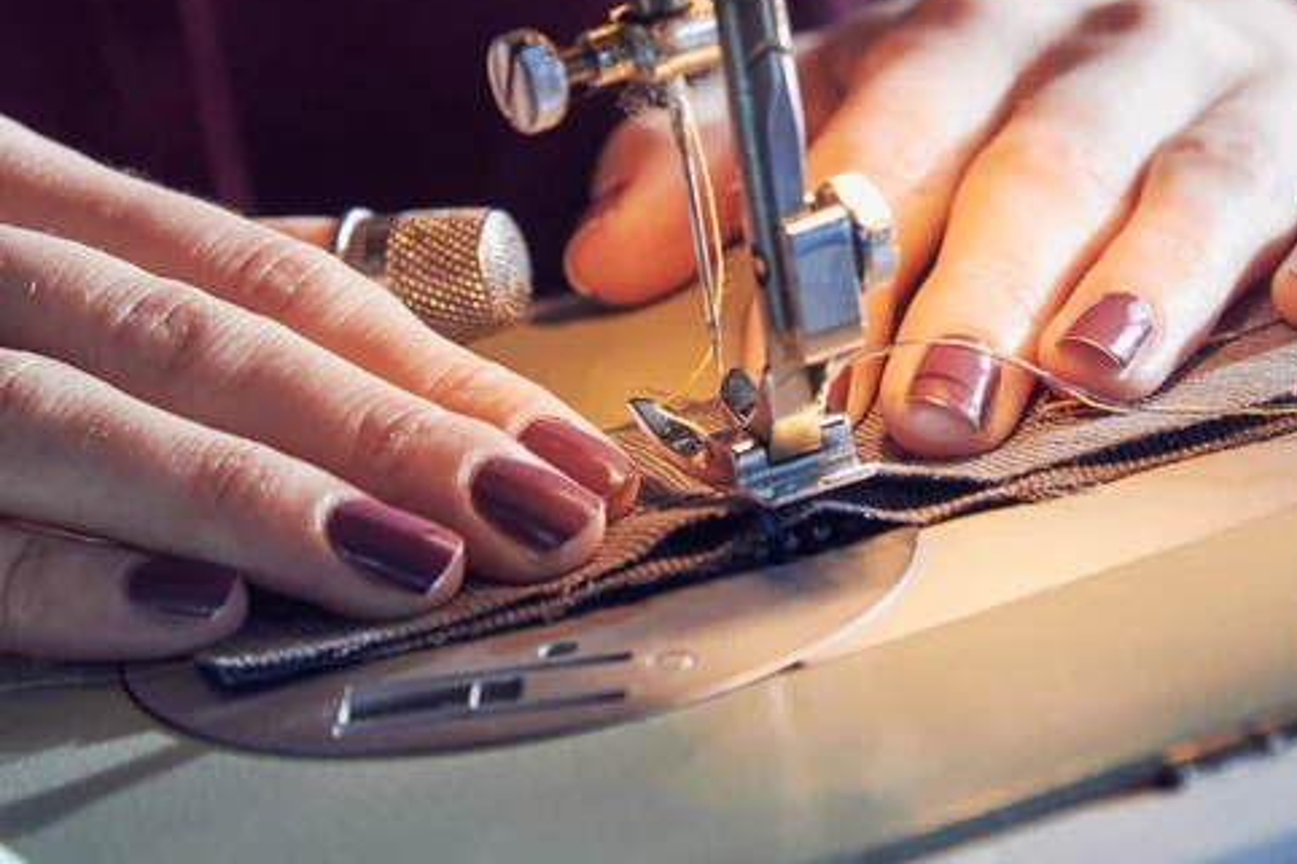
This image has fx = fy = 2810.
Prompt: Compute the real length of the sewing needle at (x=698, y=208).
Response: 3.4 cm

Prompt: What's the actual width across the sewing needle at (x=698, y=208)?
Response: 0.2 cm

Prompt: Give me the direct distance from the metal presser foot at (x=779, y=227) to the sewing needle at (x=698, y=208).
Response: 1.8 cm

